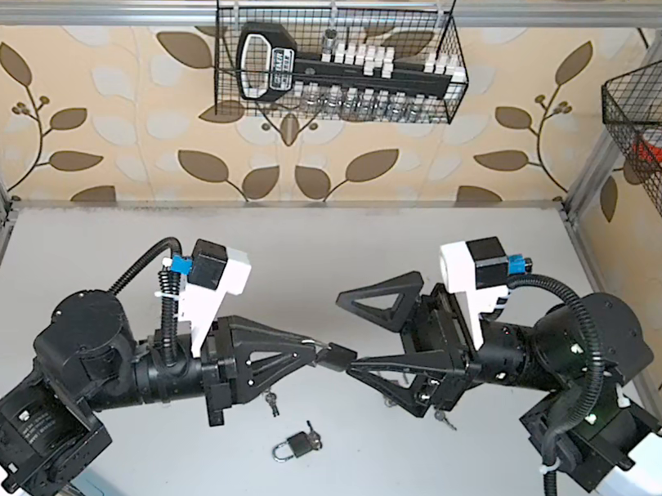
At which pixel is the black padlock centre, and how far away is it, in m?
(303, 442), 0.906 m
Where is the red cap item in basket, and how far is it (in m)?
(653, 142), 0.878 m
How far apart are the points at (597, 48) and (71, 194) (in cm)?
101.4
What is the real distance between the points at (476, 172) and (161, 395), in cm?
91.6
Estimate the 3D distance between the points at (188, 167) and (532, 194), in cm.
71.0
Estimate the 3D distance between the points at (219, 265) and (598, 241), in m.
1.03
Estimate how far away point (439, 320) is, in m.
0.51
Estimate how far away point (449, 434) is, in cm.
92.4
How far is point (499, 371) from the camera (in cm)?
52.1
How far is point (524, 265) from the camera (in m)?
0.47
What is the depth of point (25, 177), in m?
1.23
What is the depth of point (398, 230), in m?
1.22
